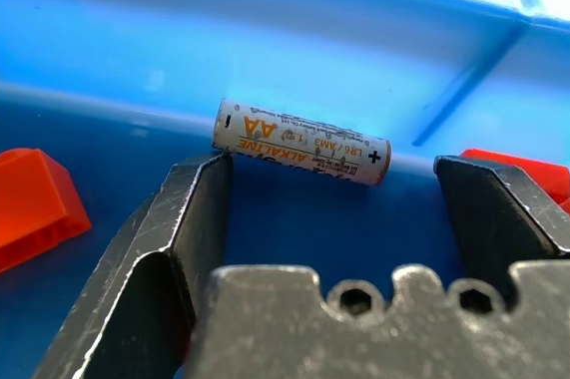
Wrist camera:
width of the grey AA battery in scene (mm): 12
